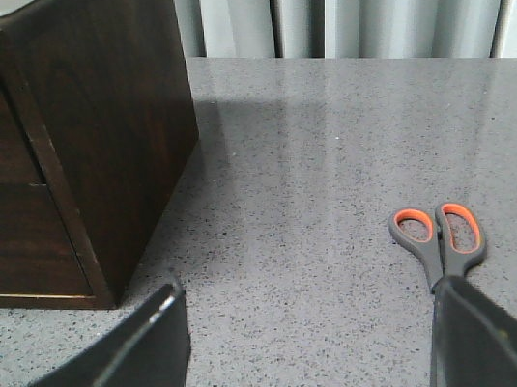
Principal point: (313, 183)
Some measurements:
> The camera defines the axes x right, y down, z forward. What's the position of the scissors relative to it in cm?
(9.8, 5.3, 37.4)
